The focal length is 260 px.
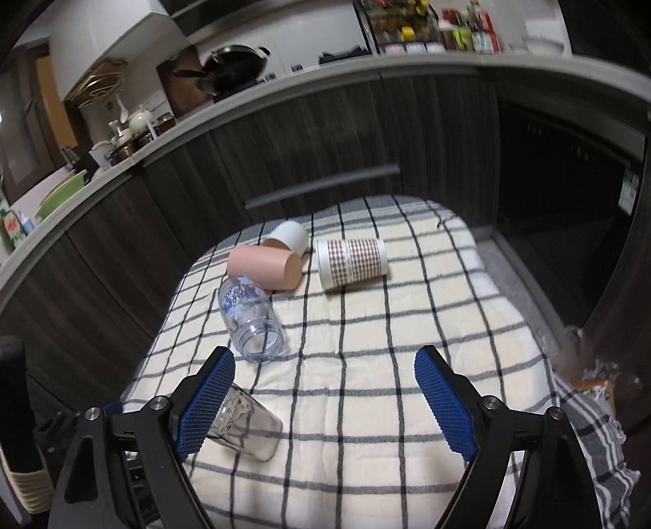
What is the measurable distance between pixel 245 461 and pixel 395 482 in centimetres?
15.1

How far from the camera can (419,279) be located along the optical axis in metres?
0.343

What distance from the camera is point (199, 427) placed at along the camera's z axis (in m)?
0.069

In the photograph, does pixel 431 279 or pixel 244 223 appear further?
pixel 244 223

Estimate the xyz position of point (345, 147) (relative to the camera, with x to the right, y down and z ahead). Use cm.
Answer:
(6.5, -38.7, 80.2)

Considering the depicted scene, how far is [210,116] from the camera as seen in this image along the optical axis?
694 mm

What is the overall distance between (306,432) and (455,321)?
207mm

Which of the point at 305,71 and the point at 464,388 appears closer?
the point at 464,388

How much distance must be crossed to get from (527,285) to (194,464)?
1039 millimetres

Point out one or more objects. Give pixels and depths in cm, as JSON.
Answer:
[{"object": "pink cup", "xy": [266, 268], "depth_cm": 37.0}, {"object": "wok", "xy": [232, 69], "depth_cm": 74.1}, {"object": "white cup", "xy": [289, 237], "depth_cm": 41.1}, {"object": "checked paper cup", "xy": [352, 263], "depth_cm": 33.7}, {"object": "small table", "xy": [405, 326], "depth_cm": 29.0}]

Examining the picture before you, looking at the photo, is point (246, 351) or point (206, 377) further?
point (246, 351)

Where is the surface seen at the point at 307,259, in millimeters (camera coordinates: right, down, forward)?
(-31, -9, 448)

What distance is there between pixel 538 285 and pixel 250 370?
2.918ft

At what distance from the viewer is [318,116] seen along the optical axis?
734mm

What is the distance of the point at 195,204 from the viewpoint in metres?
0.926

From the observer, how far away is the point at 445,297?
30.6 cm

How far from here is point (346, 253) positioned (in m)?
0.339

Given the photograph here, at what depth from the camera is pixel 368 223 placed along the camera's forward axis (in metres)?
0.485
